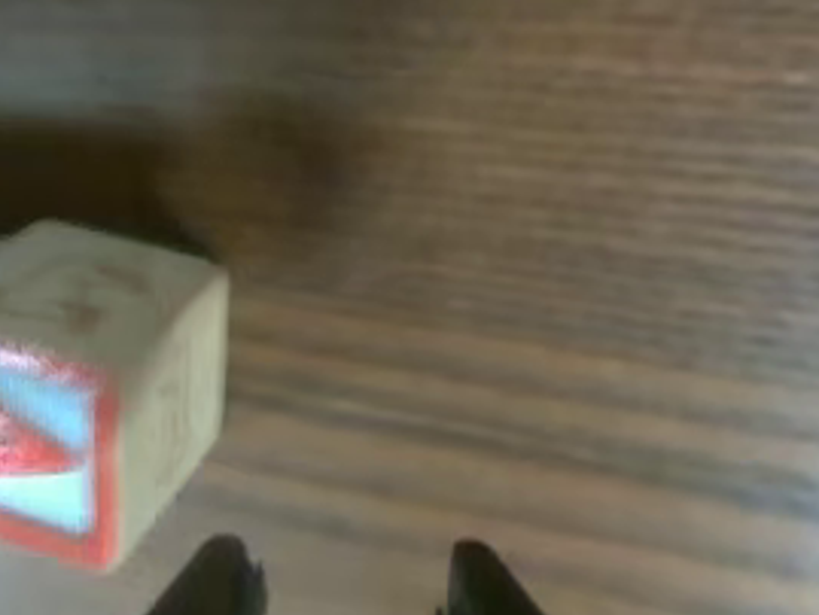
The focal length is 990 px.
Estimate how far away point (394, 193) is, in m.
0.127
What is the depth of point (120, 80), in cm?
13.3
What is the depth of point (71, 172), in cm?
14.2
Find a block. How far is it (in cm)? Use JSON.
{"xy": [56, 360], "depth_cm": 11.4}
